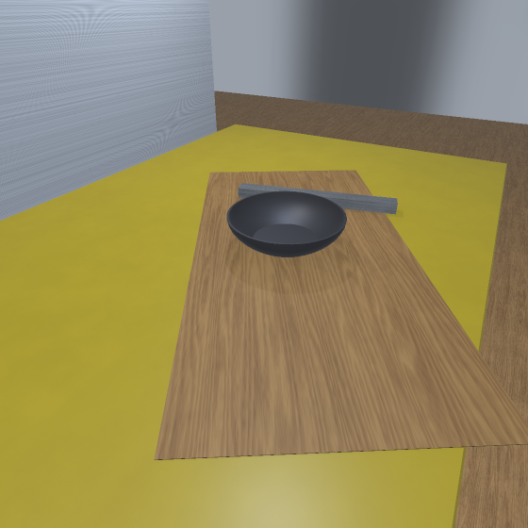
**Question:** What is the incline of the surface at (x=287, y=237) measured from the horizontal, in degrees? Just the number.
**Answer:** 0

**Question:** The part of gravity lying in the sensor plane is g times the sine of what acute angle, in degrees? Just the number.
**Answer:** 57

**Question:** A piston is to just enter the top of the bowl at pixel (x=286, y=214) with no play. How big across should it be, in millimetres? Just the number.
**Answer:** 163

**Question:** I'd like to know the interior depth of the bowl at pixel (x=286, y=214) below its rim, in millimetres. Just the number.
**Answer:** 40

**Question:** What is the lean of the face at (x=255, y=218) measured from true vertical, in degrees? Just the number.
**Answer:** 50

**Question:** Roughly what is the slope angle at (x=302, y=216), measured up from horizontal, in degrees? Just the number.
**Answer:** 39

